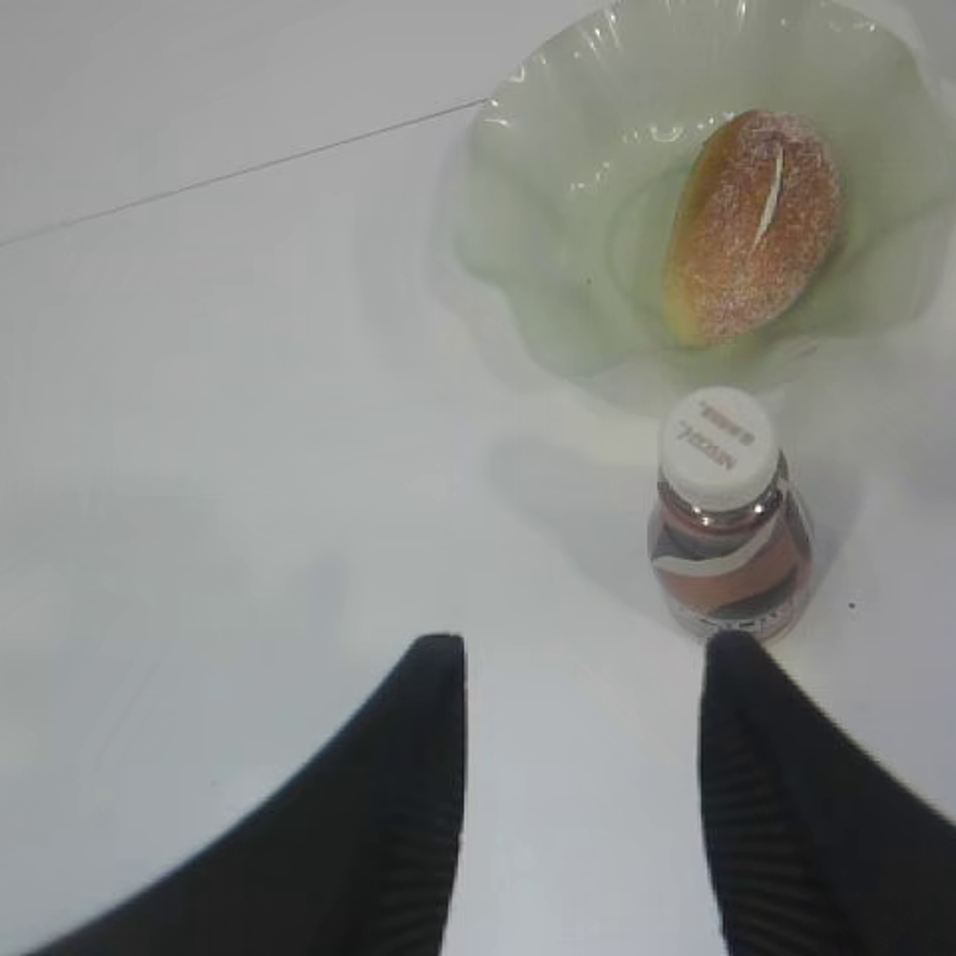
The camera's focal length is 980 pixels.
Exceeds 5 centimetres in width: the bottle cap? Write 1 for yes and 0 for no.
0
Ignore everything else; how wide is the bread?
It measures about 6.5 centimetres.
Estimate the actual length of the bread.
Best guess, 9.8 centimetres.
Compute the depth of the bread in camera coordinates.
It's roughly 40.3 centimetres from the lens.
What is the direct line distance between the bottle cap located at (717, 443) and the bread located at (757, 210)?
17.8 centimetres
